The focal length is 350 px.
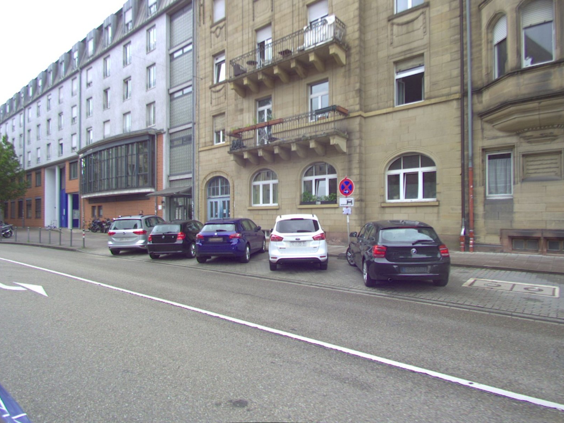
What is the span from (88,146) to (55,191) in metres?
16.4

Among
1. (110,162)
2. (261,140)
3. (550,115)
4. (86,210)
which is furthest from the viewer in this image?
(86,210)

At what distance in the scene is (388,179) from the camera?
48.2ft

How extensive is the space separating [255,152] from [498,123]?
10.1 m

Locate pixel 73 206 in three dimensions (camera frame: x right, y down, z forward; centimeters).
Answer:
(-2264, -55, 3742)

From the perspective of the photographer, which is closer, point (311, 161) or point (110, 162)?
point (311, 161)

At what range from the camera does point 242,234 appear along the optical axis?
37.7 ft

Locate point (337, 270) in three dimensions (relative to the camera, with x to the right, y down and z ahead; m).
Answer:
(1.56, 1.62, 9.97)

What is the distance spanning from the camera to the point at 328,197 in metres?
15.7

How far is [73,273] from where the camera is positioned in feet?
31.8

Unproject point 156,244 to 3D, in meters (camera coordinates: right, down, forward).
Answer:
(-4.60, 1.17, 12.72)

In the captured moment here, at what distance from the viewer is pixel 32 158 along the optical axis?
42.9 meters

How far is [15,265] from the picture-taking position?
37.9 ft

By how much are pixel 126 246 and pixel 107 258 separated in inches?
34.1

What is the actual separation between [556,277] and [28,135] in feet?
179

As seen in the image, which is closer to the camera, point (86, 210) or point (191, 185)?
point (191, 185)

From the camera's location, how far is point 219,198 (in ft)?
69.0

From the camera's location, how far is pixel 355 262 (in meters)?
10.7

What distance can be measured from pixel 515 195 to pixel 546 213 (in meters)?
0.96

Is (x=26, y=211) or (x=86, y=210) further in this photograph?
(x=26, y=211)

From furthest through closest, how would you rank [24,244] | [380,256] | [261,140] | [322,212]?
1. [24,244]
2. [261,140]
3. [322,212]
4. [380,256]

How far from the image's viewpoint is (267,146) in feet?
54.0

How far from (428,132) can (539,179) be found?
3.77 metres
